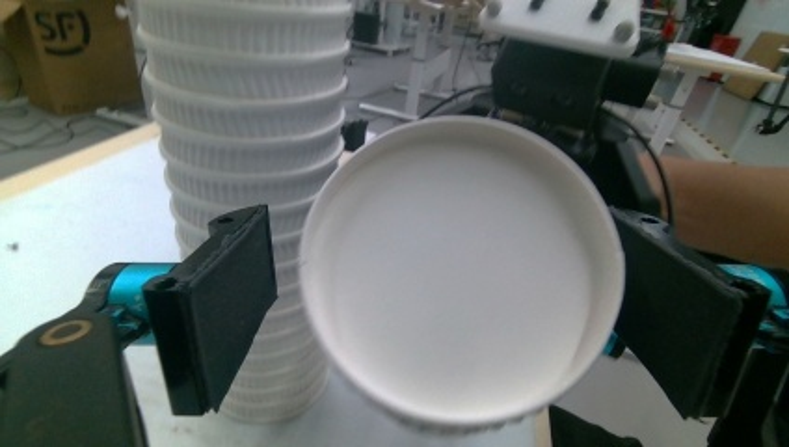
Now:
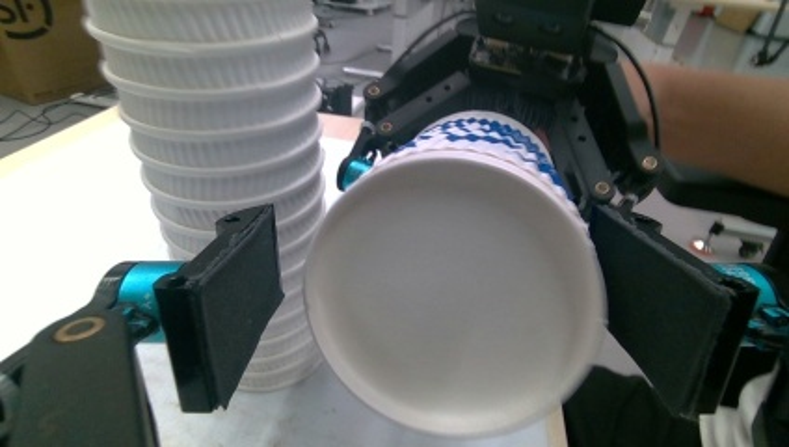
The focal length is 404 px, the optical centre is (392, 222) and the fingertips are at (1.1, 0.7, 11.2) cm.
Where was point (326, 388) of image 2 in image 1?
[320, 423]
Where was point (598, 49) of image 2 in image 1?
[610, 130]
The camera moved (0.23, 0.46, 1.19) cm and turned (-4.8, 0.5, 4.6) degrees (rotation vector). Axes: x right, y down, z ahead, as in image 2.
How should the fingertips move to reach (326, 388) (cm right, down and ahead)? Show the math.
Match in image 1: (320, 423)
Lens distortion: small
Without the rotation = (320, 423) rotated by (4.8, -0.5, -4.6) degrees = (334, 388)
Shift in x = 334 - 326 = 8 px, too small to triangulate
Estimated depth ≈ 24.0 cm
Right of the camera = (x - centre x) · depth / focal length = (326 - 392) · 24.0 / 404 = -3.9 cm
Down from the camera = (y - centre y) · depth / focal length = (388 - 222) · 24.0 / 404 = 9.9 cm
From the fingertips = (right, down, depth) - fingertips = (-3.9, 9.9, 24.0) - (1.1, 0.7, 11.2) = (-5.0, 9.2, 12.8) cm
Between the fingers? no
